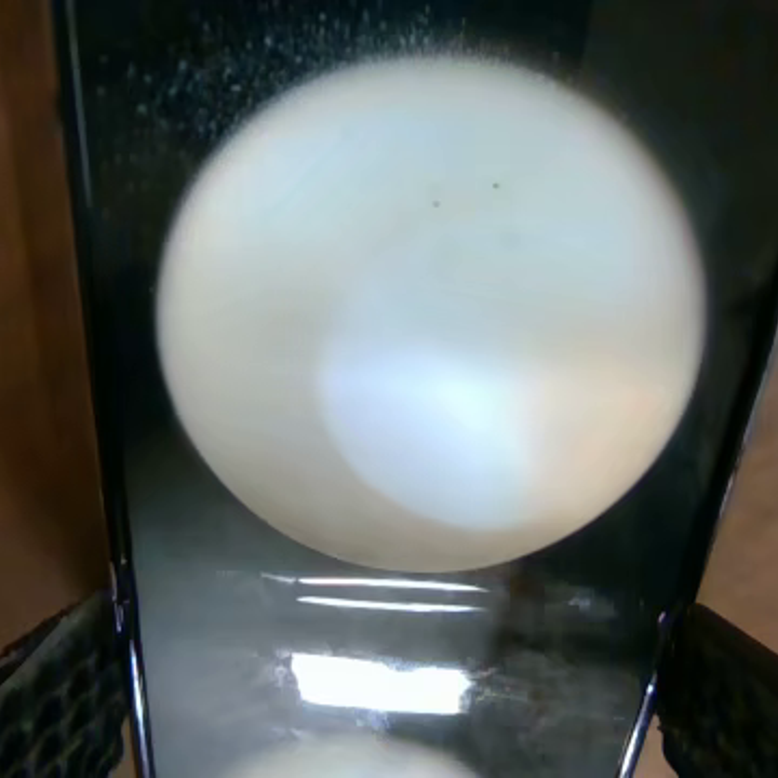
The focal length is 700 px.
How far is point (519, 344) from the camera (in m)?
0.066
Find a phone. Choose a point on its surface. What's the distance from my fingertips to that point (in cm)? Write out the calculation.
Where the fingertips would meet: pixel (400, 639), depth: about 9.5 cm
Phone: pixel (500, 679), depth: about 8.9 cm
Forward = object depth - fingertip depth = 8.9 - 9.5 = -0.6 cm
Right of the fingertips: about 1.3 cm
Down from the fingertips: about 0.3 cm
Total distance = sqrt(forward^2 + right^2 + down^2) = sqrt((-0.6)^2 + 1.3^2 + 0.3^2) = 1.5 cm
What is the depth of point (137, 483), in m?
0.076
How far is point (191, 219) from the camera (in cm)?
6.2
